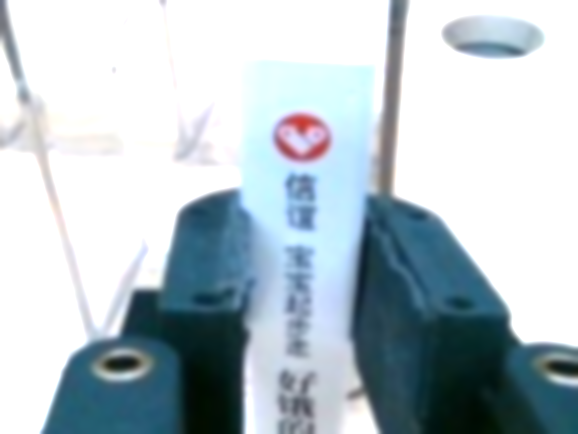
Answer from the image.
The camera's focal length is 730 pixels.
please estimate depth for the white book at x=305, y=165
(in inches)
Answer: 3.5 inches
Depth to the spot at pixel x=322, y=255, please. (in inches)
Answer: 3.7 inches
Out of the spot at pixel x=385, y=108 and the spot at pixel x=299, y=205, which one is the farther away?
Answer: The spot at pixel x=385, y=108
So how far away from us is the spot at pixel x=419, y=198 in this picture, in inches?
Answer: 10.6 inches
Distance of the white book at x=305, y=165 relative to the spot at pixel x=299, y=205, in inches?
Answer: 0.2 inches
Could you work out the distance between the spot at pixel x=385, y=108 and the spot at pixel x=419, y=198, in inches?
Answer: 4.9 inches
